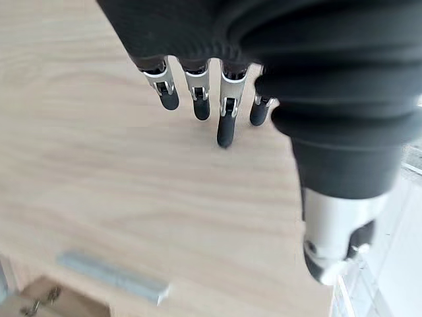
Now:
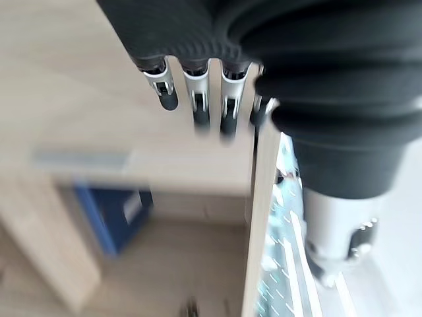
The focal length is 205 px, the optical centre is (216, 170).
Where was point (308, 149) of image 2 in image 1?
on the gripper
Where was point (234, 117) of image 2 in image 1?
on the gripper
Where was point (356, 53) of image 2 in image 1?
on the gripper
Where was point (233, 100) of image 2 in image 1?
on the gripper
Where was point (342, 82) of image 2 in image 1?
on the gripper
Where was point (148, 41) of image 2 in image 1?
on the gripper
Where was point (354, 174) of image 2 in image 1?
on the gripper
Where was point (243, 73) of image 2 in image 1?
on the gripper
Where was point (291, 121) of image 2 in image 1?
on the gripper
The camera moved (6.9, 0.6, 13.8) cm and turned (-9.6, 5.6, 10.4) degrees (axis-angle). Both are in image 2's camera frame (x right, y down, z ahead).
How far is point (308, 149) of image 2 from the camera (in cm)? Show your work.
In image 1: it moves with the camera, so can't triangulate
Estimated depth ≈ 6.5 cm
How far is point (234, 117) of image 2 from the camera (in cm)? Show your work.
In image 1: it moves with the camera, so can't triangulate
Estimated depth ≈ 15.2 cm
